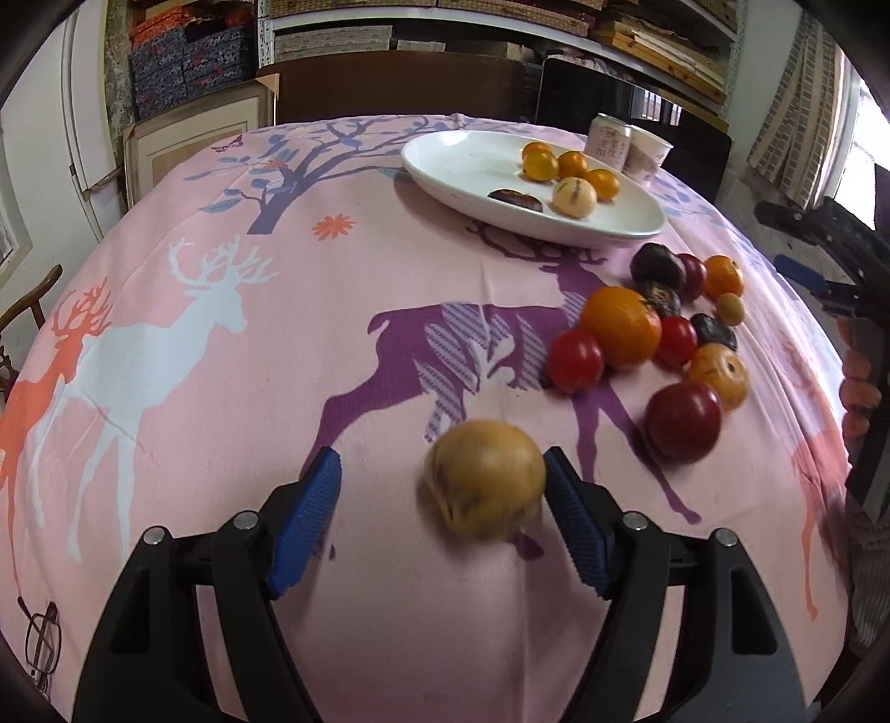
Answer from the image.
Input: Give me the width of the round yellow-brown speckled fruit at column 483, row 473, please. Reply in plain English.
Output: The breadth of the round yellow-brown speckled fruit at column 483, row 473 is about 3.4 cm.
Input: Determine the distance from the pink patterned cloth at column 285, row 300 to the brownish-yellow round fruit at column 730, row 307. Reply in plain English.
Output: Between the pink patterned cloth at column 285, row 300 and the brownish-yellow round fruit at column 730, row 307, the distance is 32.9 cm.
